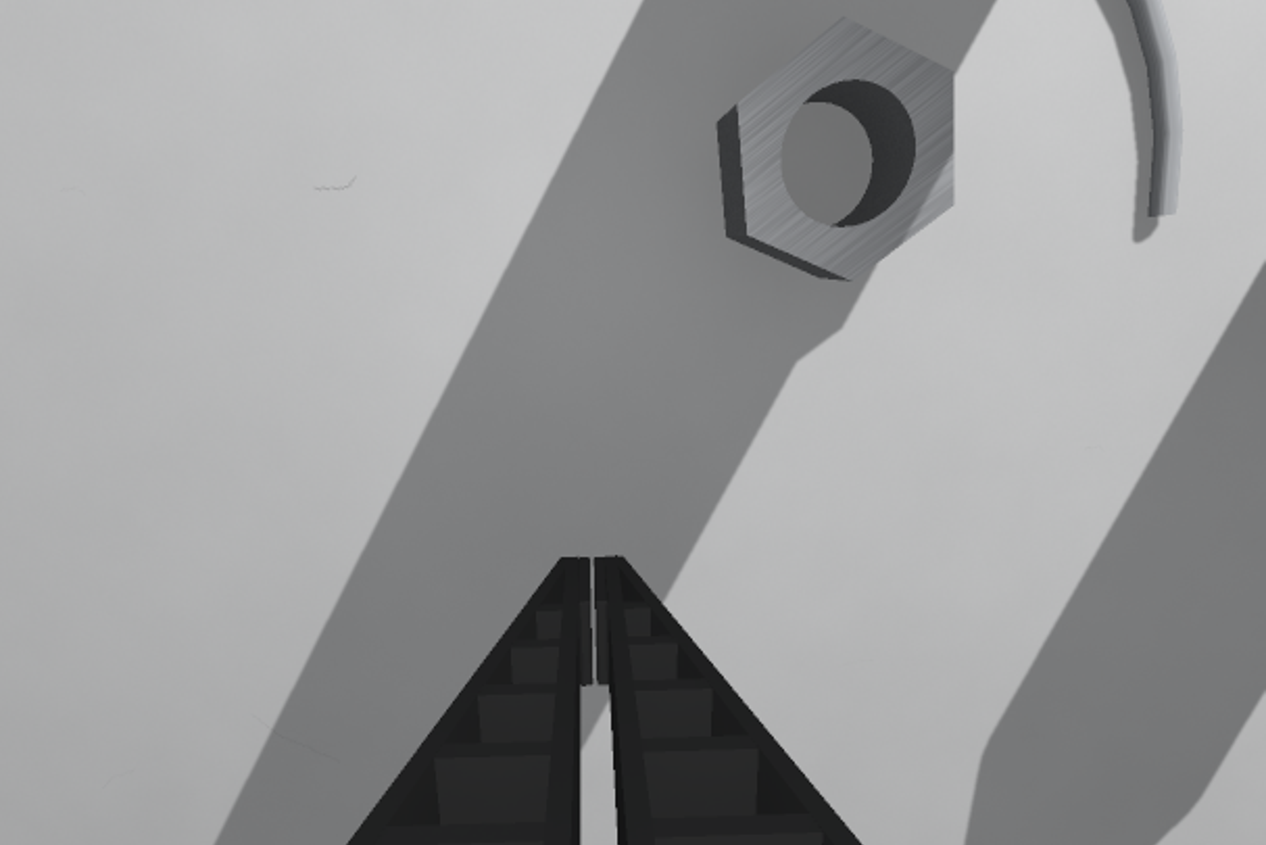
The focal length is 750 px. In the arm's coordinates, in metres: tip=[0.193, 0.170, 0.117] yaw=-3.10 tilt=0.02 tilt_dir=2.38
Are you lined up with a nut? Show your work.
Nut: pixel (895, 132)
Going straight down, the gripper lands at: (590, 556)
Error right in the image ≈ 0.060 m
Error up in the image ≈ 0.090 m
Image right, in the arm's axes = (cos(yaw), sin(yaw)) = (cos(-3.10), sin(-3.10)) = (-0.999, -0.042)
Image up, in the arm's axes = (-sin(yaw), cos(yaw)) = (0.042, -0.999)
Move = error right × image right + error up × image up = 0.060 × (-0.999, -0.042) + 0.090 × (0.042, -0.999) = (-0.056, -0.092) m
Goal = tip + move = (0.193, 0.170) + (-0.056, -0.092) = (0.137, 0.078) m
Distance to move = √((-0.056)² + (-0.092)²) = 0.108 m
Lined up (within 0.02 m)? 0.108 ≥ 0.02, so no
